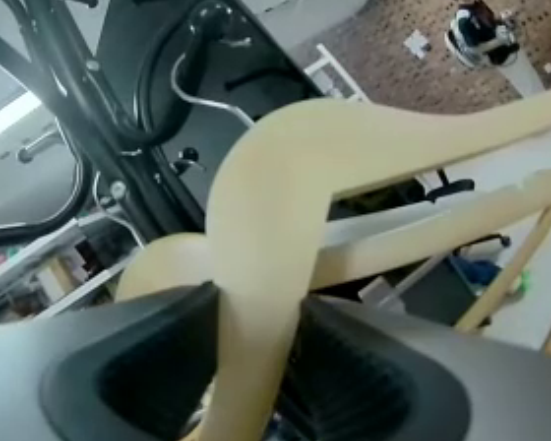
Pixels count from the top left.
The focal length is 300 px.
**In three-dimensional space, how far apart are the point at 404,75 and the point at 221,349 (feet)? Number only.**
14.8

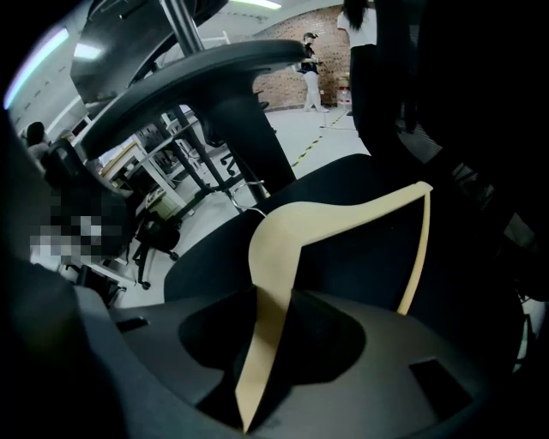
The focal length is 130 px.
**In three-dimensional space, how far apart are the point at 231,118 and the point at 350,172 (feet)? Number only.**
0.6

